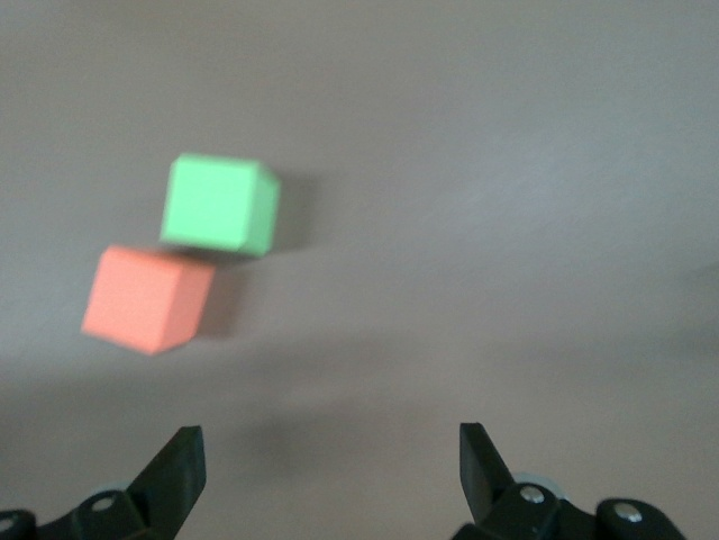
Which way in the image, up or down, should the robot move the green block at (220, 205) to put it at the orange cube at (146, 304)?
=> down
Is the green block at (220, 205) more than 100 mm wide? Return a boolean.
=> false
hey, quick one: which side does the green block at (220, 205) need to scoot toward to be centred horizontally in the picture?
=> right
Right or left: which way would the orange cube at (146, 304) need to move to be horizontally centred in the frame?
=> right
